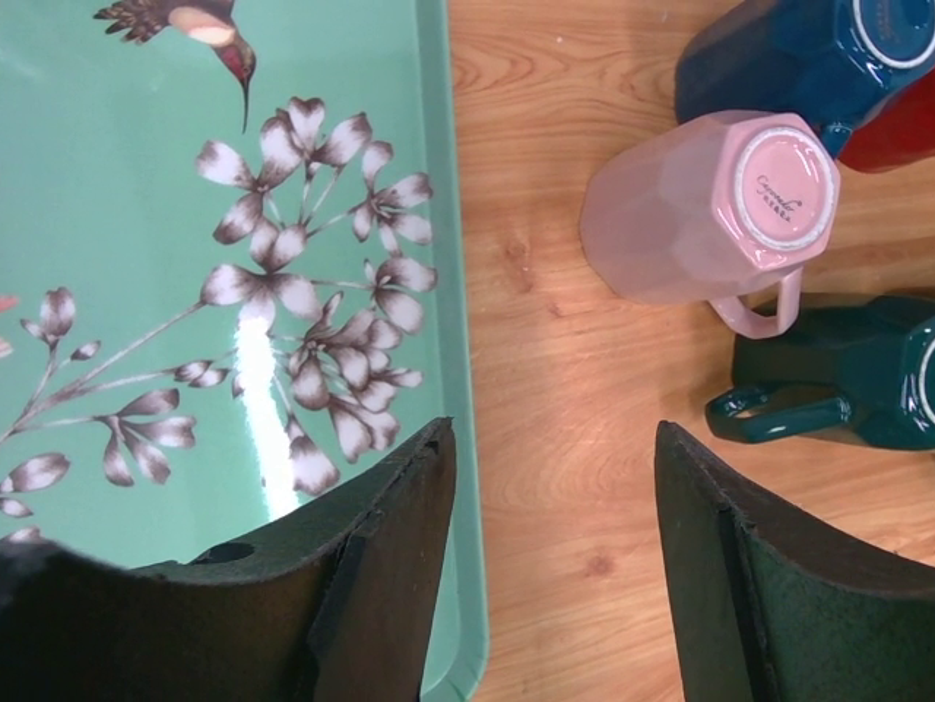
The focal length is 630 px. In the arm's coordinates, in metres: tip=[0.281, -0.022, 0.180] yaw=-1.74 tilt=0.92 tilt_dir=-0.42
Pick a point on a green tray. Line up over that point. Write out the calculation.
Green tray: pixel (197, 315)
Going straight down, the gripper lands at: (449, 389)
Offset right in the picture ≈ -0.109 m
Offset up in the picture ≈ 0.033 m
Picture right, in the arm's axes = (cos(yaw), sin(yaw)) = (cos(-1.74), sin(-1.74)) = (-0.168, -0.986)
Picture up, in the arm's axes = (-sin(yaw), cos(yaw)) = (0.986, -0.168)
Move = offset right × picture right + offset up × picture up = -0.109 × (-0.168, -0.986) + 0.033 × (0.986, -0.168) = (0.051, 0.102) m
New position = tip + move = (0.281, -0.022) + (0.051, 0.102) = (0.332, 0.080) m
Length of the move = √(0.051² + 0.102²) = 0.114 m
Already lined up (within 0.02 m)? 0.114 ≥ 0.02, so no
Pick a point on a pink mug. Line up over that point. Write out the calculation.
Pink mug: pixel (709, 208)
Going straight down, the gripper lands at: (449, 389)
Offset right in the picture ≈ 0.082 m
Offset up in the picture ≈ 0.074 m
Picture right, in the arm's axes = (cos(yaw), sin(yaw)) = (cos(-1.74), sin(-1.74)) = (-0.168, -0.986)
Picture up, in the arm's axes = (-sin(yaw), cos(yaw)) = (0.986, -0.168)
Move = offset right × picture right + offset up × picture up = 0.082 × (-0.168, -0.986) + 0.074 × (0.986, -0.168) = (0.059, -0.093) m
New position = tip + move = (0.281, -0.022) + (0.059, -0.093) = (0.340, -0.115) m
Length of the move = √(0.059² + (-0.093)²) = 0.110 m
Already lined up (within 0.02 m)? 0.110 ≥ 0.02, so no
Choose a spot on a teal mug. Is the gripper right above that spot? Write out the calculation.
Teal mug: pixel (877, 376)
Going straight down, the gripper lands at: (449, 389)
Offset right in the picture ≈ 0.176 m
Offset up in the picture ≈ 0.010 m
Picture right, in the arm's axes = (cos(yaw), sin(yaw)) = (cos(-1.74), sin(-1.74)) = (-0.168, -0.986)
Picture up, in the arm's axes = (-sin(yaw), cos(yaw)) = (0.986, -0.168)
Move = offset right × picture right + offset up × picture up = 0.176 × (-0.168, -0.986) + 0.010 × (0.986, -0.168) = (-0.020, -0.175) m
New position = tip + move = (0.281, -0.022) + (-0.020, -0.175) = (0.261, -0.197) m
Length of the move = √((-0.020)² + (-0.175)²) = 0.176 m
Lined up (within 0.02 m)? 0.176 ≥ 0.02, so no
